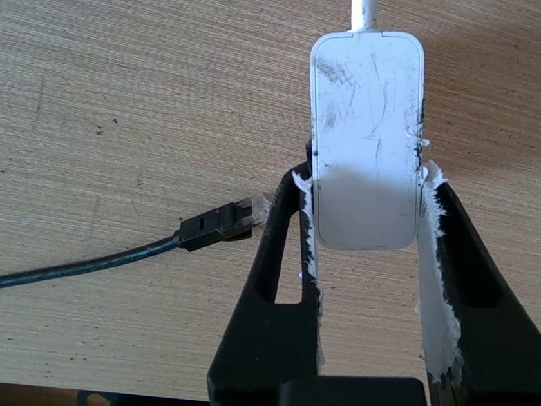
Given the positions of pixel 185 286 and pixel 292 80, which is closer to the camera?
pixel 292 80

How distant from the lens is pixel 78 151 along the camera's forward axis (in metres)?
0.189

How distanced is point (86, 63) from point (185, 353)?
0.157m

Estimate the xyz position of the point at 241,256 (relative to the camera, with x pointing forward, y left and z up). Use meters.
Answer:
(0.206, 0.013, -0.026)

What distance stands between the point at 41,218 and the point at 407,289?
0.593 ft

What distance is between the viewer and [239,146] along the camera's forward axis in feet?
0.594

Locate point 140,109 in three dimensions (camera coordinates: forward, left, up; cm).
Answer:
(17.8, 5.2, 3.8)

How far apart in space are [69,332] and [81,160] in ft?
0.336

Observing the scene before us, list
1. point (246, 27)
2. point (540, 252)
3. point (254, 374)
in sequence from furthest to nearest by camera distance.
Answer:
point (540, 252)
point (246, 27)
point (254, 374)

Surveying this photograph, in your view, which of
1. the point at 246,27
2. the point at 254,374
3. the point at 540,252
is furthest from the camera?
the point at 540,252

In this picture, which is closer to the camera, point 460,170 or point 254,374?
point 254,374

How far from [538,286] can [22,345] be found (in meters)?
0.288

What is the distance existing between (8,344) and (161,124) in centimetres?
15.7

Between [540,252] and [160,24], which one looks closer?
[160,24]

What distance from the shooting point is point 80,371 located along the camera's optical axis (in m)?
0.254

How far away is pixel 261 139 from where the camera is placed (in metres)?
0.179

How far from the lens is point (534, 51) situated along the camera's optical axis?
6.22 inches

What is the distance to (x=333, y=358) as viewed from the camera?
0.240 meters

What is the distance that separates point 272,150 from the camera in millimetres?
180

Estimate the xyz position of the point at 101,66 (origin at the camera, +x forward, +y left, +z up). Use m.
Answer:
(0.171, 0.064, 0.053)

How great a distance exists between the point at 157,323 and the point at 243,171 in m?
0.102

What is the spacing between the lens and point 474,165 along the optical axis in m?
0.189

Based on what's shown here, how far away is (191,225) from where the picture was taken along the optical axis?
0.628 feet
